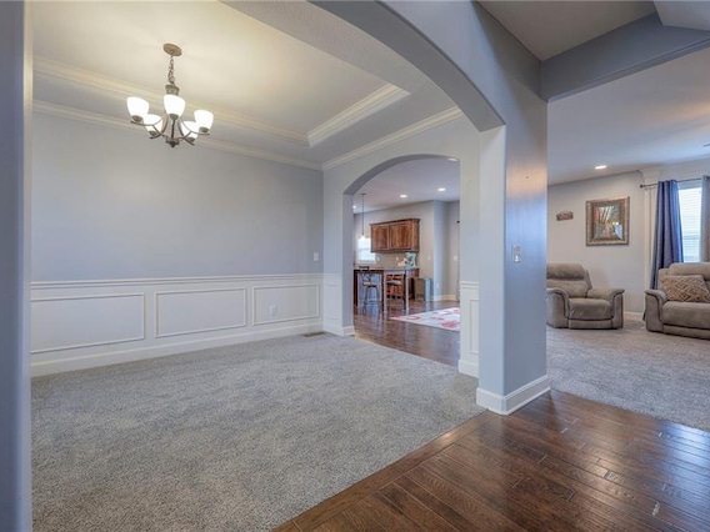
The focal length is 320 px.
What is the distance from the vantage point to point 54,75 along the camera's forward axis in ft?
8.56

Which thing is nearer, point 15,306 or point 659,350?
point 15,306

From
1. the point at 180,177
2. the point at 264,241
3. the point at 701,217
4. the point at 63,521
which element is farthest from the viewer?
the point at 701,217

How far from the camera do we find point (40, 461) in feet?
5.65

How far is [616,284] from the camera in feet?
20.2

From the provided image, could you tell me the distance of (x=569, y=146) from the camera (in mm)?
4617

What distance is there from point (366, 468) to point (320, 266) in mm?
3577

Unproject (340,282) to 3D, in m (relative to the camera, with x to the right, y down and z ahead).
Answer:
(-0.22, 0.25, 4.73)

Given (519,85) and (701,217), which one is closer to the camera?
(519,85)

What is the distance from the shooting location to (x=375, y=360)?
11.5 ft

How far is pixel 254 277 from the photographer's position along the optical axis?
14.4 ft

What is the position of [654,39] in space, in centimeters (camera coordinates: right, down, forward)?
(189, -144, 204)

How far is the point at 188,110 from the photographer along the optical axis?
3.25 m

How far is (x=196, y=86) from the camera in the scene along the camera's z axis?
2.90 m

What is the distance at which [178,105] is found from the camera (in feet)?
7.94

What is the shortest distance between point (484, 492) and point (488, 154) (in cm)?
212

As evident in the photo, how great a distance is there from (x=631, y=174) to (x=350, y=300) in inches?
226

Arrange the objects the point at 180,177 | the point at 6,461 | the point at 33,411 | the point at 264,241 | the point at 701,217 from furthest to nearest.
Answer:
the point at 701,217 > the point at 264,241 > the point at 180,177 > the point at 33,411 > the point at 6,461

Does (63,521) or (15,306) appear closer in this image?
(15,306)

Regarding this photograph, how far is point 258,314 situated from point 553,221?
20.8 feet

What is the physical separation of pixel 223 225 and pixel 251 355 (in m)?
1.69

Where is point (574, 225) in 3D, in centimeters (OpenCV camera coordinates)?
(451, -83, 662)

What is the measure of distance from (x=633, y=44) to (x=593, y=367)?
2.79 meters
